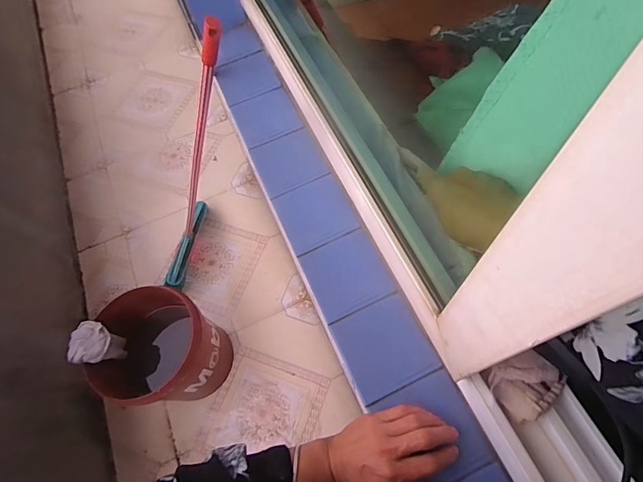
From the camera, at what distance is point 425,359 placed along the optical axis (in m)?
0.408

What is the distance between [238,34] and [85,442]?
1.284 metres

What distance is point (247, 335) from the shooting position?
1366mm

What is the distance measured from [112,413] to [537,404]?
52.40 inches

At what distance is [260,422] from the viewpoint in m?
1.226

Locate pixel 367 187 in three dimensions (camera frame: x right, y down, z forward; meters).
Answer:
(0.049, -0.056, 0.395)

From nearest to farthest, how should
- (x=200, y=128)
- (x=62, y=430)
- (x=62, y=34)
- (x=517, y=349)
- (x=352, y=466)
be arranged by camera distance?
1. (x=517, y=349)
2. (x=352, y=466)
3. (x=200, y=128)
4. (x=62, y=430)
5. (x=62, y=34)

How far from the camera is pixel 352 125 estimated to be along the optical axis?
1.492 ft

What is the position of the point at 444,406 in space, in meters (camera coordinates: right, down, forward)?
(0.131, 0.175, 0.388)

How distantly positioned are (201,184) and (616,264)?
178.0 centimetres

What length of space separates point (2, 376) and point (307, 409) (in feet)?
2.745

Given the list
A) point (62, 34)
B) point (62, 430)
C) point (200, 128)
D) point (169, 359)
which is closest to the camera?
point (200, 128)

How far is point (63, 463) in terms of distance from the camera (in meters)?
1.127

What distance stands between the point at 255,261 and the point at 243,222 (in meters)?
0.288

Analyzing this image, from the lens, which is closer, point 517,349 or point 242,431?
point 517,349

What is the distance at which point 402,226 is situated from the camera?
37.2 cm

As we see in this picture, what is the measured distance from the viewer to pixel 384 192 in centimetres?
38.8

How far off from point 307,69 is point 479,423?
45.4cm

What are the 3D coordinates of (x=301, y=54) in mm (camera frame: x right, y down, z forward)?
(-25, -245, 498)

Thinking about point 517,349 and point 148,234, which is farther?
point 148,234

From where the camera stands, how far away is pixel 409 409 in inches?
14.87

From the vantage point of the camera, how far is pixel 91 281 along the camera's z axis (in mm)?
1514

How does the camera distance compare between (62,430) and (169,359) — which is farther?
(169,359)
